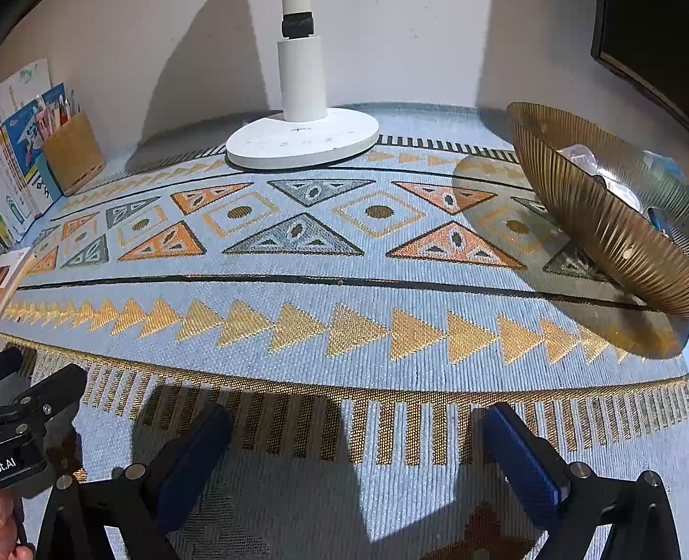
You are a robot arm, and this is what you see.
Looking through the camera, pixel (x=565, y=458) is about 0.083 meters away.
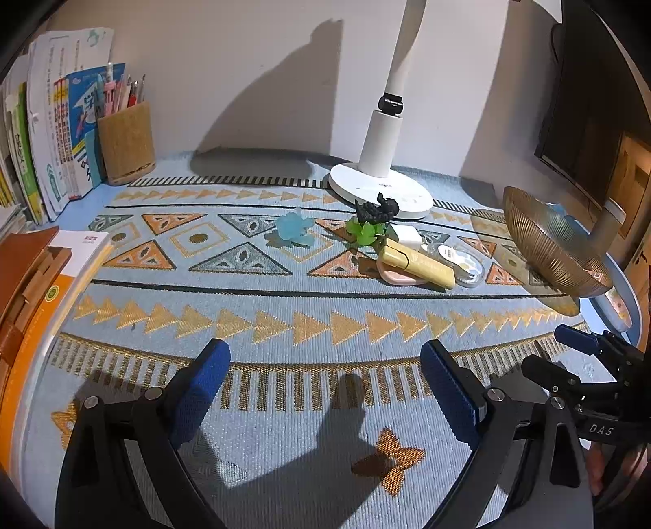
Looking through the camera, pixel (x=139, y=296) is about 0.157 meters away.
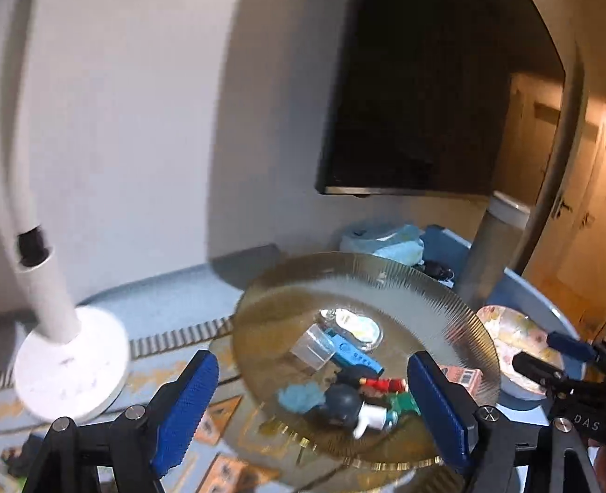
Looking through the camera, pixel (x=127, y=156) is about 0.258 meters away.
